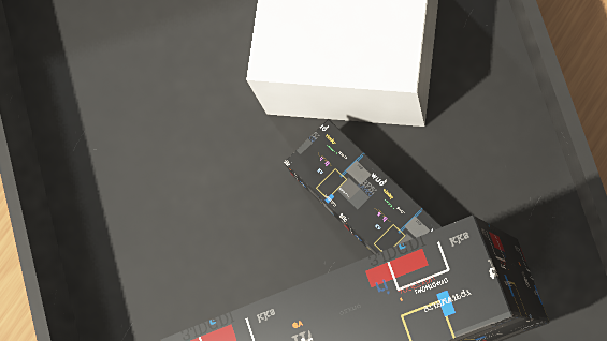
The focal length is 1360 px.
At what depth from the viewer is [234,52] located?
1054 mm

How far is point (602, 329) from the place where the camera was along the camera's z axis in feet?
3.140

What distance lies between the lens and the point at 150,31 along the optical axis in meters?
1.069

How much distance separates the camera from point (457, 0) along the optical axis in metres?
1.037

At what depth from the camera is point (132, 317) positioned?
101.1cm

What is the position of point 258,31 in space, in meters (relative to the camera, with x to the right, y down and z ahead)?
(-0.032, -0.099, 0.965)

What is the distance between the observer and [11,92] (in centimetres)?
103.8

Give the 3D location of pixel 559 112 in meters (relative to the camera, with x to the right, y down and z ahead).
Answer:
(0.178, -0.041, 0.942)

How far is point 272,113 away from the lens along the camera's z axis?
103.1cm

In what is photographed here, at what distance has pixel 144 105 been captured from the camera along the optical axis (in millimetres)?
1053

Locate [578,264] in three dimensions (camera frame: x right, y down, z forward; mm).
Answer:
(197, 67, 971)

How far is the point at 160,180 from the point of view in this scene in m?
1.036
